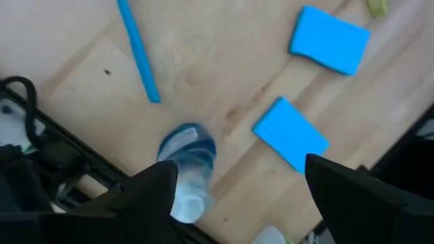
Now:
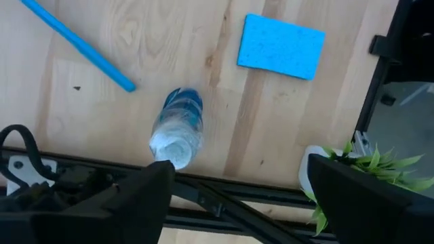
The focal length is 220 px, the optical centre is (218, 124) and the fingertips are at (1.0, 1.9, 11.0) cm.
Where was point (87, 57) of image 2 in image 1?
[134, 54]
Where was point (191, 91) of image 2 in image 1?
[205, 131]
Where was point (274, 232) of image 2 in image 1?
out of view
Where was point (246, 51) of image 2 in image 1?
[265, 123]
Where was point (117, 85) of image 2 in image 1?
[144, 90]
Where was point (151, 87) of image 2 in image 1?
[173, 107]
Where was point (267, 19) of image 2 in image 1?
[293, 109]
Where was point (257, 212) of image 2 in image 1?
out of view
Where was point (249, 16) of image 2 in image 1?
[281, 99]
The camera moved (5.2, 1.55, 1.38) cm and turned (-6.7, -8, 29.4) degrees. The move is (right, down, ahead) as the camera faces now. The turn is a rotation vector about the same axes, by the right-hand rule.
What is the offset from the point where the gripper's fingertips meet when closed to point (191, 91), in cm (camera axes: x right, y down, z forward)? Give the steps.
In image 1: (205, 131)
Lens distortion: small
With the camera's turn undone = (205, 131) rotated by (6.7, 8, -29.4) degrees = (233, 104)
Disparity in x = 233 - 191 = 42 px
Pixels from centre = 233 - 218 = 15 px
Depth = (focal length · move right - pixels from centre · move ahead) / disparity = (220 · 5.2 - 15 · 1.38) / 42 = (1144 - 20.7) / 42 = 1123.3 / 42 = 26.7 cm
Right of the camera = (x - centre x) · depth / focal length = (191 - 218) · 26.7 / 220 = -3.3 cm
Down from the camera = (y - centre y) · depth / focal length = (91 - 124) · 26.7 / 220 = -4.0 cm
Offset = (right, down, depth) - fingertips = (-3.3, -4.0, 26.7) - (1.0, 1.9, 11.0) = (-4.3, -5.9, 15.7) cm
Between the fingers? no
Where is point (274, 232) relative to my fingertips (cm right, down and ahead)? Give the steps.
In image 1: out of view, so can't triangulate
Depth ≈ 22.1 cm
Right of the camera ≈ 5.6 cm
Down from the camera ≈ 11.0 cm
Offset = (right, down, depth) - fingertips = (5.6, 11.0, 22.1) - (1.0, 1.9, 11.0) = (4.6, 9.1, 11.1) cm
Between the fingers? no
